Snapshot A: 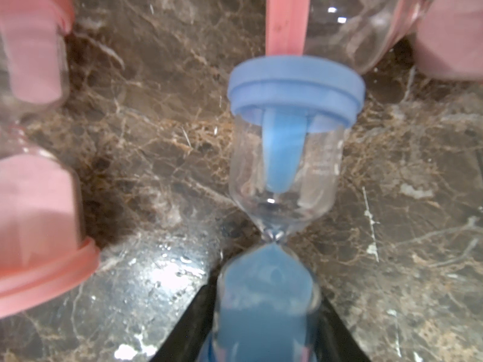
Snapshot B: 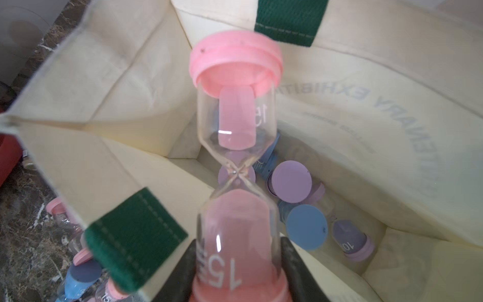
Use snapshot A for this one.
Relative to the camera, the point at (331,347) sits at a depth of 6.0cm.
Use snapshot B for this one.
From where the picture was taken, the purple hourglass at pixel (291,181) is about 19.2cm away.
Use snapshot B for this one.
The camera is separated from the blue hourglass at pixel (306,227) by 18.4cm.
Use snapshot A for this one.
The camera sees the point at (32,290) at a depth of 6.9cm.
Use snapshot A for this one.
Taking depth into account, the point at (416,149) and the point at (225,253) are 9.9cm apart.
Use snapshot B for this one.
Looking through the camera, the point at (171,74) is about 15.0cm away.
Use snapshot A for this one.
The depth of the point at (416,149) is 8.6cm.
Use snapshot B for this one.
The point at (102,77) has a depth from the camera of 10.3cm.
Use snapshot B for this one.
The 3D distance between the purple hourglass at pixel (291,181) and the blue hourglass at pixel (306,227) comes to 4.8cm.
